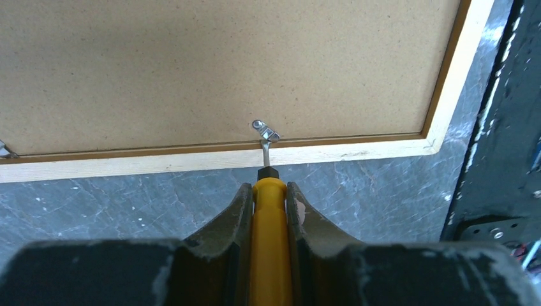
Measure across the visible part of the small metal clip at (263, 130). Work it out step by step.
Physical size ~ 2.4 cm
Endpoints: (252, 121), (277, 141)
Apparent size = sqrt((277 - 252)**2 + (141 - 121)**2) = 32 px
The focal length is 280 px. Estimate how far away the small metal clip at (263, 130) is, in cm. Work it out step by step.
Distance from the camera = focal length * physical size / apparent size = 280 * 2.4 / 32 = 21.0 cm
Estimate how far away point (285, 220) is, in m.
0.09
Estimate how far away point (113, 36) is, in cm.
16.0
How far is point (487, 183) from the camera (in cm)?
25.9
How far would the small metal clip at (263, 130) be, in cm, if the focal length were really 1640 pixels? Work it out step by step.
Distance from the camera = focal length * physical size / apparent size = 1640 * 2.4 / 32 = 123.0 cm
